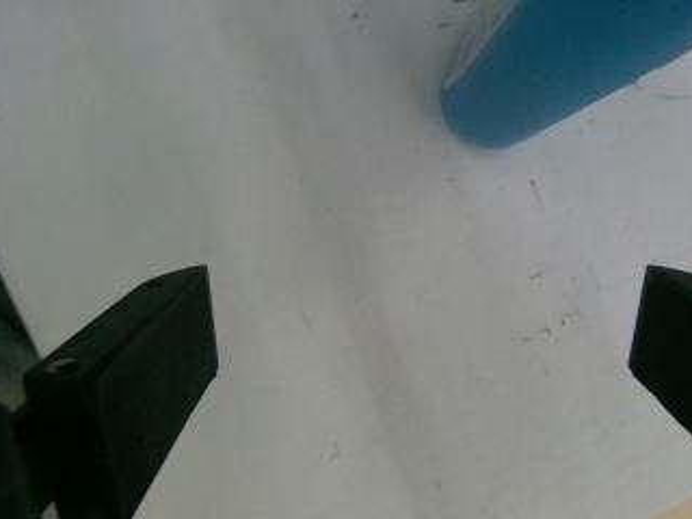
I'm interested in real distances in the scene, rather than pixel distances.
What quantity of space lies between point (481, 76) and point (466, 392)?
0.14 metres

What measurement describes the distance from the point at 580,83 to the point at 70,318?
0.721ft

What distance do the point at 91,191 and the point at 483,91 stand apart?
0.17 m

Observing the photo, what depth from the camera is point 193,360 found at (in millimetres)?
88

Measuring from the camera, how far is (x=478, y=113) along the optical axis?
0.18m

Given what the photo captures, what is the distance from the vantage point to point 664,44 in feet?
0.33

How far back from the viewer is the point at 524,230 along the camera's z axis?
0.725 ft

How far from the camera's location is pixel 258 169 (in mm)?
214

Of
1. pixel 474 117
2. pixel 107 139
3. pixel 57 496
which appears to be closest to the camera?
pixel 57 496

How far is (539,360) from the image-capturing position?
0.23 metres

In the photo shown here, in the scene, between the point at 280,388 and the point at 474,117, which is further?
the point at 280,388

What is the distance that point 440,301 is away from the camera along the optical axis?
8.71 inches

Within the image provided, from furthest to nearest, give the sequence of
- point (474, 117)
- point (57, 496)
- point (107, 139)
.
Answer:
1. point (107, 139)
2. point (474, 117)
3. point (57, 496)

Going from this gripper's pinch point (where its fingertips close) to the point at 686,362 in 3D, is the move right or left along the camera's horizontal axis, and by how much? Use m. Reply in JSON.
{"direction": "right", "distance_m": 0.043}

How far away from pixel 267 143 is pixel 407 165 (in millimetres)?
64

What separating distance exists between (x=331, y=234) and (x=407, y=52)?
0.09 m

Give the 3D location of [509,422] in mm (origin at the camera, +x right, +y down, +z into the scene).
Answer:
(81, 81, 227)

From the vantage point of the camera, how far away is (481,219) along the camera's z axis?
0.22 metres

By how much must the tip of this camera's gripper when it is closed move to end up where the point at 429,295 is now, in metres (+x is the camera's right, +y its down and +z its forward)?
(0.023, 0.010, 0.109)

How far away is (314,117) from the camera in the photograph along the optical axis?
214 millimetres

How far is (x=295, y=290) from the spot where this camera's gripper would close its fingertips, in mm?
114

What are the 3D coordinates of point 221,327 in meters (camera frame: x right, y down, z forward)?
(-0.056, 0.031, 0.218)

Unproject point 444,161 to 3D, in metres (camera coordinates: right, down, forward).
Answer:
(0.046, -0.046, 0.217)

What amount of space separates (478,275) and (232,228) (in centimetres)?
11.7

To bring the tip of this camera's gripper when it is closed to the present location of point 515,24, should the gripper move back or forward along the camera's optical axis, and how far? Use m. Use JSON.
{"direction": "forward", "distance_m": 0.021}

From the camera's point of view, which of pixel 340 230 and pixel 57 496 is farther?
pixel 340 230
